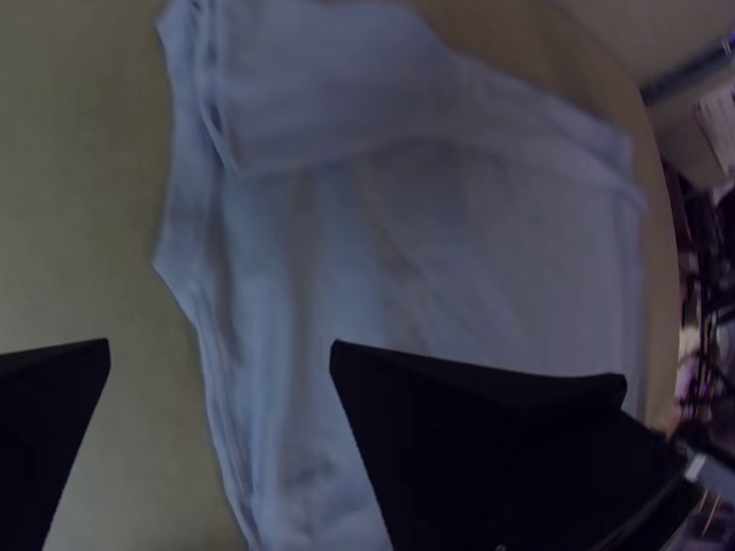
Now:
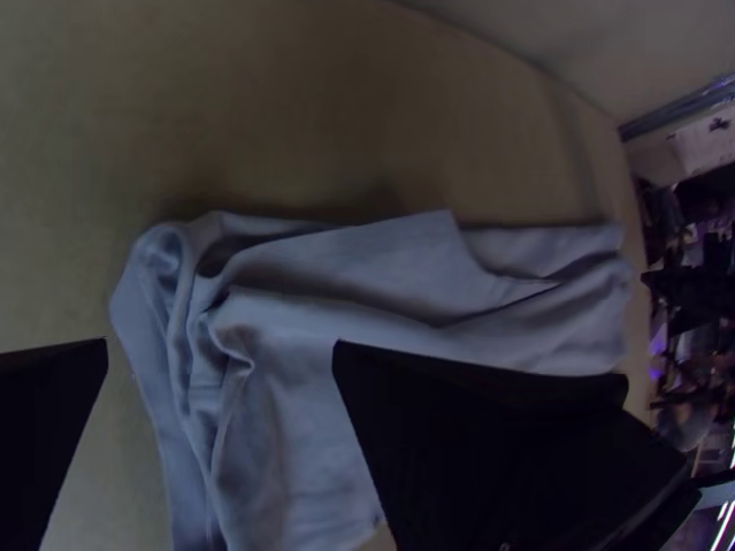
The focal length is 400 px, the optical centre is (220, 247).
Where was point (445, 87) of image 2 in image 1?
out of view
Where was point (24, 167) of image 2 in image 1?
out of view
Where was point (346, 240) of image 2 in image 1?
[329, 12]
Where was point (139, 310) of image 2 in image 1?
[178, 31]
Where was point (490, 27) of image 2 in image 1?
out of view
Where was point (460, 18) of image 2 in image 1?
out of view
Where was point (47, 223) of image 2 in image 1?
out of view
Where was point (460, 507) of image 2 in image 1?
on the gripper
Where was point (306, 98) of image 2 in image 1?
out of view
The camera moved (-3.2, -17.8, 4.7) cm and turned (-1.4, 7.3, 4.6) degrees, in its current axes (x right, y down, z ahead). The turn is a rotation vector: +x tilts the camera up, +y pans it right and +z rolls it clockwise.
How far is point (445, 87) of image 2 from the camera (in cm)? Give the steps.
Same point in image 1: out of view, so can't triangulate
Depth by eye ≈ 29.0 cm
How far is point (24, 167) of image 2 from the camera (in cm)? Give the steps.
Same point in image 1: out of view, so can't triangulate
Depth by eye ≈ 18.5 cm
